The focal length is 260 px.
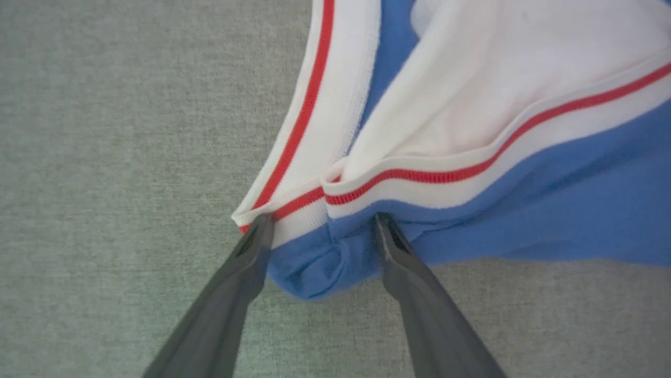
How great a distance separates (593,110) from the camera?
0.325 feet

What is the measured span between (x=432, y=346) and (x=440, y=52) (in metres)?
0.09

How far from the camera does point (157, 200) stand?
9.5 cm

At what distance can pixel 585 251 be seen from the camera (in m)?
0.10

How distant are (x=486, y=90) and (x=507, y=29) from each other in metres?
0.03

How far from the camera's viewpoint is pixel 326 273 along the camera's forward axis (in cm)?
9.5

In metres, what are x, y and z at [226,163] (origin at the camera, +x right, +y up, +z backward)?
(-0.040, 0.007, -0.096)

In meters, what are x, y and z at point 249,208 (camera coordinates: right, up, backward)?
(-0.031, -0.010, -0.094)

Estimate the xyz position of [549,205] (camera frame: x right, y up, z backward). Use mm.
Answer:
(84, -9, -98)

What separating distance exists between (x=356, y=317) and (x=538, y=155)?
0.311ft

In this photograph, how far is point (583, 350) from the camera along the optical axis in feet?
0.35

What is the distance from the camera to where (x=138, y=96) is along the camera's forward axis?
96mm

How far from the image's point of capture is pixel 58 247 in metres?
0.09

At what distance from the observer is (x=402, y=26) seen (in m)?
0.10

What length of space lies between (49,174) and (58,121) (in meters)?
0.02

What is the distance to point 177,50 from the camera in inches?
3.85

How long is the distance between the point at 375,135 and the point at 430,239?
0.148ft

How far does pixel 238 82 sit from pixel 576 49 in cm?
13.8
